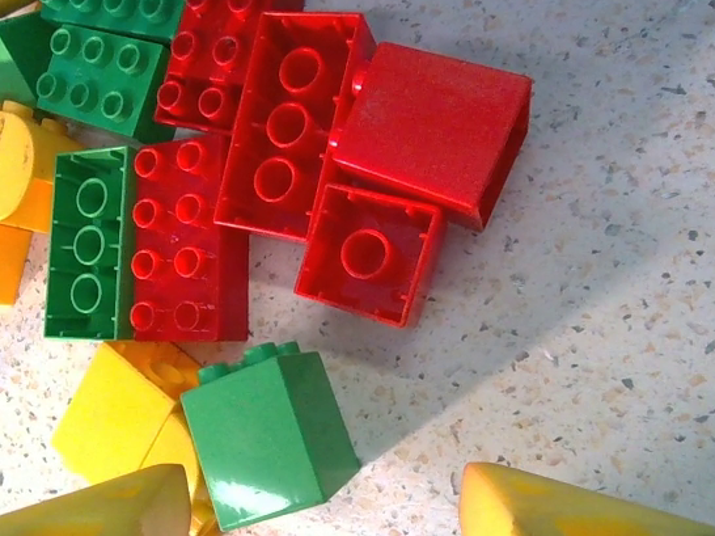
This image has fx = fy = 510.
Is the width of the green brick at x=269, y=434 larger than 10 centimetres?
No
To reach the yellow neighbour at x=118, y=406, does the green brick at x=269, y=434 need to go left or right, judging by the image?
Left
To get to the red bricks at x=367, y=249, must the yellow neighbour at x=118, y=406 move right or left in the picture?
Right
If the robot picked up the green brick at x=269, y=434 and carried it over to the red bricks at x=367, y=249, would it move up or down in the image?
Up
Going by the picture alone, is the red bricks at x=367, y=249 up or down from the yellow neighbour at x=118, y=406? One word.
Up
